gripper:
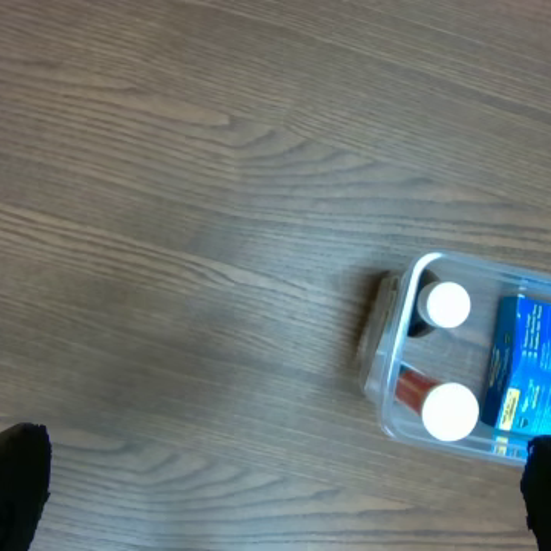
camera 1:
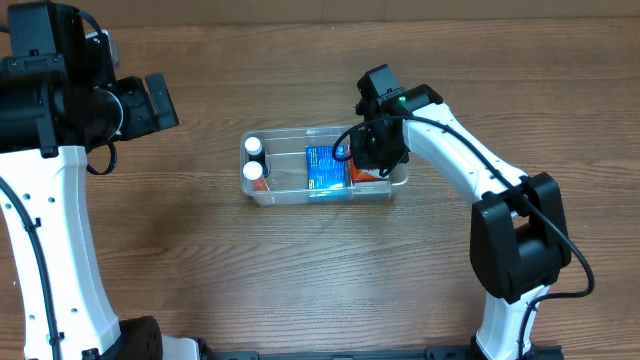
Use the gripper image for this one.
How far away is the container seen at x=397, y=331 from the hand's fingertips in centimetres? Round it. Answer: 25
